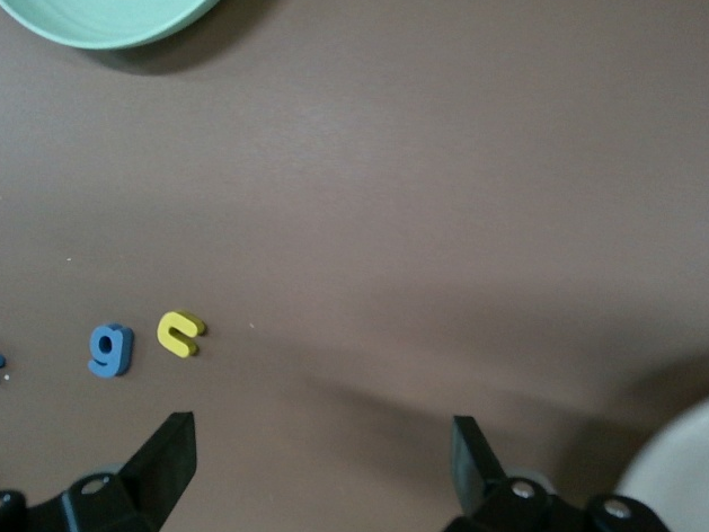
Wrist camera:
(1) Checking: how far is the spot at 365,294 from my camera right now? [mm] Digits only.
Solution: 232
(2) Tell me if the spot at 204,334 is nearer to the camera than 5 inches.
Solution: Nope.
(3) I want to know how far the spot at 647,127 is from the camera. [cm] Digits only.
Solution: 19.5
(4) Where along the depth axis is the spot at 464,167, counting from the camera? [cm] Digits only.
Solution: 21.5
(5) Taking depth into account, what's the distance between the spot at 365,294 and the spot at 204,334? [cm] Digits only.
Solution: 10.1
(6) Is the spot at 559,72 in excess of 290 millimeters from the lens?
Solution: Nope.
